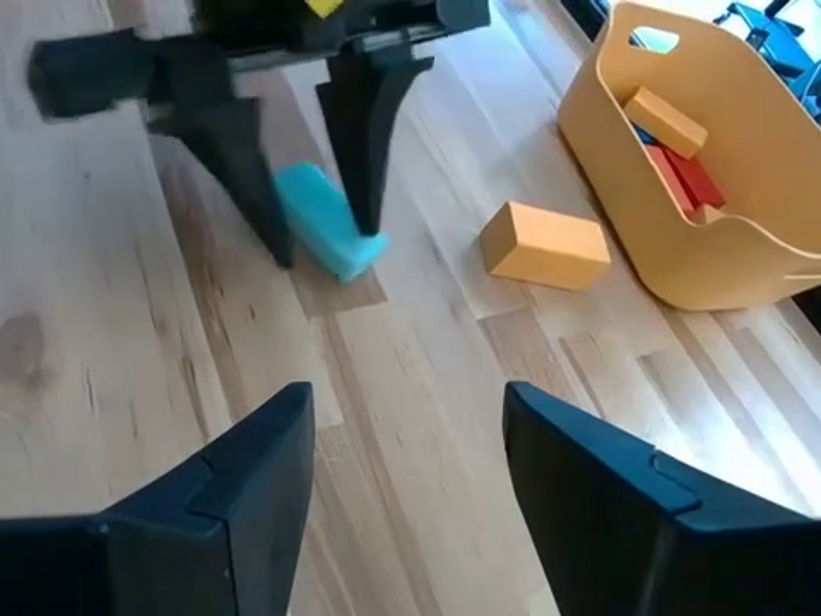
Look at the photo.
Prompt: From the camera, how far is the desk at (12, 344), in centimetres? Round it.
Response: ~20 centimetres

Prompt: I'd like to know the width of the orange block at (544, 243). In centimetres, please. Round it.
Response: ~4 centimetres

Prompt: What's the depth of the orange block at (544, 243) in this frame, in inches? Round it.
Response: ~11 inches

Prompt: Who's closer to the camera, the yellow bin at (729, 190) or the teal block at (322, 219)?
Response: The teal block

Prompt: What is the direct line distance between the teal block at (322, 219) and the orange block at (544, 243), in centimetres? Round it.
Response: ~12 centimetres

